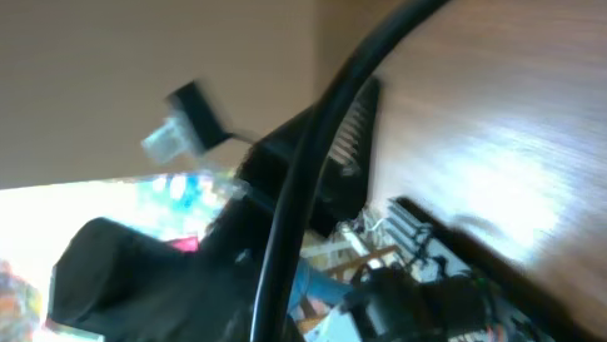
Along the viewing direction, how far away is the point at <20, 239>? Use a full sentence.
The camera's distance to the point at <20, 239> comes out to 2098 millimeters.
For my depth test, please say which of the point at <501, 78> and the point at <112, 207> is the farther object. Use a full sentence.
Ranking the point at <501, 78> and the point at <112, 207> by depth, the farther comes out as the point at <112, 207>.
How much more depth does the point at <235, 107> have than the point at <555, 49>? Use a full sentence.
Measured from the camera, the point at <235, 107> sits behind the point at <555, 49> by 469 millimeters.
